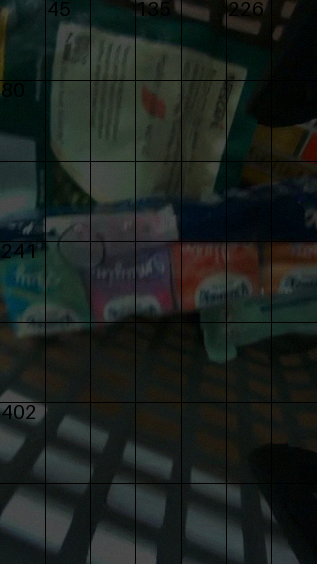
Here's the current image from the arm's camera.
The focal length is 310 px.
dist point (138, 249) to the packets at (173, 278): 2.8 centimeters.
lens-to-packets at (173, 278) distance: 18.8 centimeters.
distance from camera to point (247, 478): 16.7 centimeters.
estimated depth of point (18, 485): 13.1 centimeters.
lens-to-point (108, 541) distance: 12.3 centimeters.
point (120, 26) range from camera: 16.6 centimeters.
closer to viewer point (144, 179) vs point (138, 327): Point (144, 179).
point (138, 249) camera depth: 17.8 centimeters.
